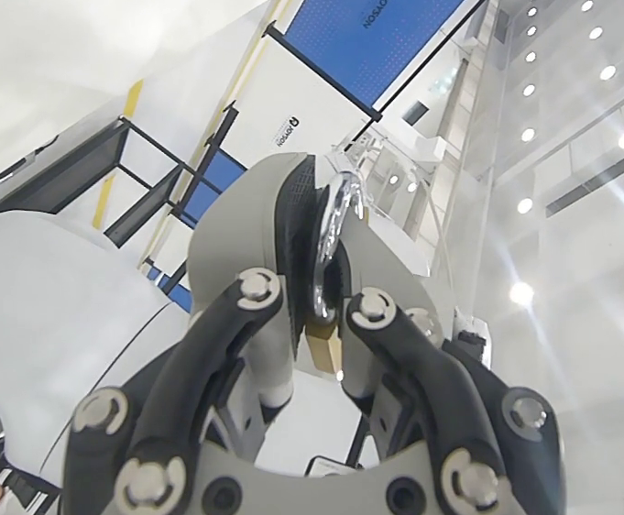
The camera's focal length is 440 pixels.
Please verify whether the lens is less than 200 cm from point 320,44. no
Please verify whether the lens is less than 1300 cm from point 605,335. yes
Please verify whether the lens is less than 90 cm from point 139,359. yes
